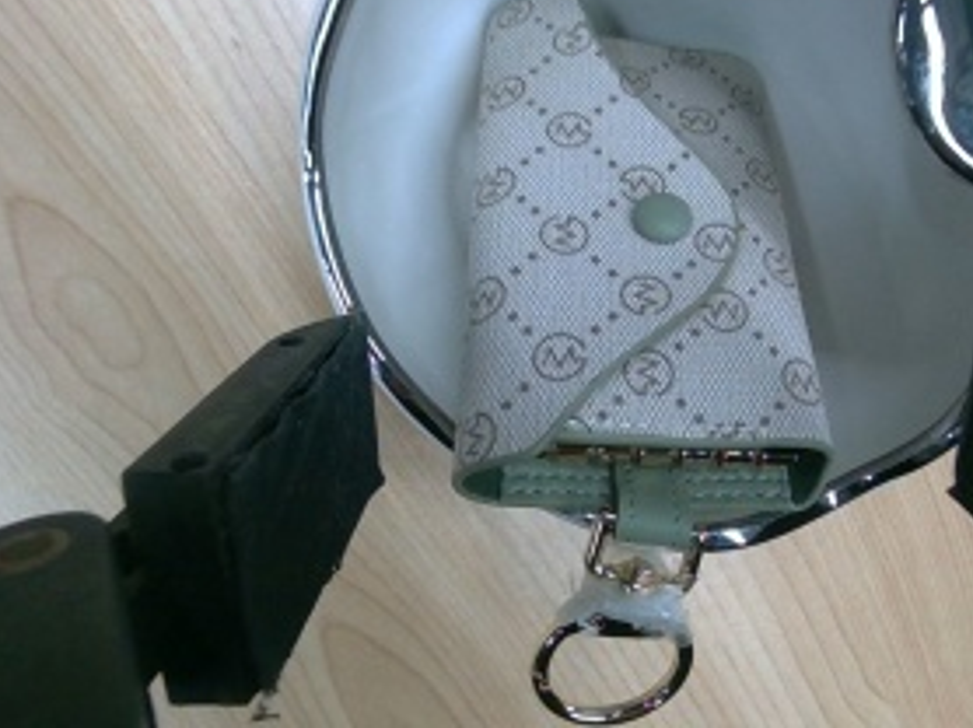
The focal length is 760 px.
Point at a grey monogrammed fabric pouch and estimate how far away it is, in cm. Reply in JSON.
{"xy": [642, 351], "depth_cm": 12.5}
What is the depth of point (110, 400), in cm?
17.8
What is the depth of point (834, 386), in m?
0.155
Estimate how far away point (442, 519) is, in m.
0.205
